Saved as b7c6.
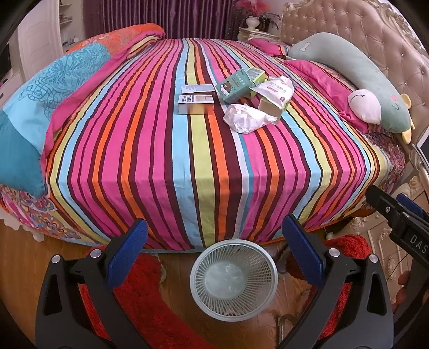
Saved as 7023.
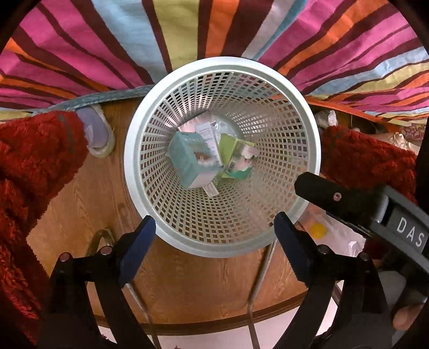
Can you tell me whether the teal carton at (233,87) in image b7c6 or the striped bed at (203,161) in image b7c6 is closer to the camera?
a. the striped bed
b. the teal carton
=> a
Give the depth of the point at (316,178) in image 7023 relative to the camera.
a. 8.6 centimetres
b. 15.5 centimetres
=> a
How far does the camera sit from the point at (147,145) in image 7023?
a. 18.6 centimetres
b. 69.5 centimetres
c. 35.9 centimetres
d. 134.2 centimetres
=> a
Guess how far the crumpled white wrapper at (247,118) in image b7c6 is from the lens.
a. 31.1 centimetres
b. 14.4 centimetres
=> a
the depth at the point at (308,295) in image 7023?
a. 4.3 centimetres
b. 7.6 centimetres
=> a
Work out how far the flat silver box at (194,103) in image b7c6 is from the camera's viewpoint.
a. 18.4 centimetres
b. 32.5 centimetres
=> b
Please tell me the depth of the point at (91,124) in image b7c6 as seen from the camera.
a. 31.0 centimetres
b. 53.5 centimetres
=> a
